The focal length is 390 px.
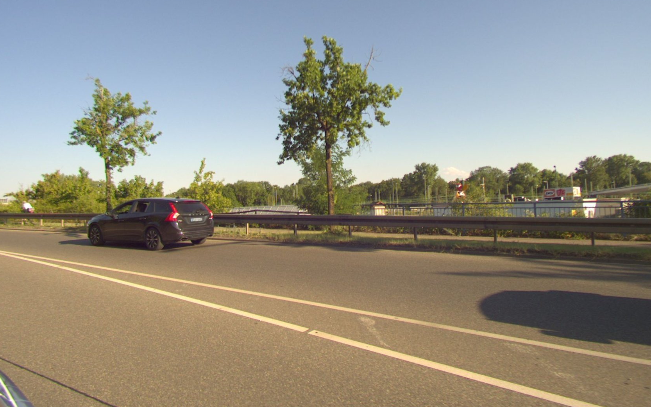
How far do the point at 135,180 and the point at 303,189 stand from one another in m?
17.9

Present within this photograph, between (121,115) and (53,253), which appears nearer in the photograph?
(53,253)

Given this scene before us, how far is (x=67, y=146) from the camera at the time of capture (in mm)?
18318

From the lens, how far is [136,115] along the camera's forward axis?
59.5 feet

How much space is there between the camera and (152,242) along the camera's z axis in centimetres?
1071

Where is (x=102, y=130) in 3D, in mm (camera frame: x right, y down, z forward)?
(-10810, -3430, 18400)

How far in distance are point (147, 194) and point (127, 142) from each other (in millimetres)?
9898

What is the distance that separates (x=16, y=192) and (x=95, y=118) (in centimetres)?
3067

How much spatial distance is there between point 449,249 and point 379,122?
20.1ft

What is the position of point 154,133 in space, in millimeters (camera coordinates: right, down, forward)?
(-8243, -3295, 18446)

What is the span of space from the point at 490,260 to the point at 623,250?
118 inches

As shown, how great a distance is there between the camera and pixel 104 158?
58.8 ft

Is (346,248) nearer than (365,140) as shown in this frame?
Yes

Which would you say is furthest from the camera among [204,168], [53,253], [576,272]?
[204,168]

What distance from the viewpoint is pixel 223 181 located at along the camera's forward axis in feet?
70.9

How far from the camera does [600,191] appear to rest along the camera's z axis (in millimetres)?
33398

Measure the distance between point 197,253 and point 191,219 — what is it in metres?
1.18

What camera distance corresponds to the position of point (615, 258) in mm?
8026

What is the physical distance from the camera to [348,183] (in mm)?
16968

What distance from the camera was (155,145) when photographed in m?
18.9

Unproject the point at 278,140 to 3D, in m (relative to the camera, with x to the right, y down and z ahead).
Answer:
(-1.85, -2.41, 15.09)

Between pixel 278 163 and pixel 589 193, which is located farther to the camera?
pixel 589 193

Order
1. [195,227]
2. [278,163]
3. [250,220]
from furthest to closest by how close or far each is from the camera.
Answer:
[278,163]
[250,220]
[195,227]
